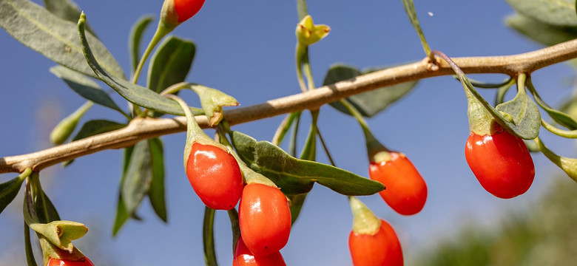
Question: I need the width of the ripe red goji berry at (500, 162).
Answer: 1.2 cm

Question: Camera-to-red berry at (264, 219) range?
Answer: 14.9 cm

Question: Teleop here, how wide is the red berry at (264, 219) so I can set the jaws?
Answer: 1.0 cm

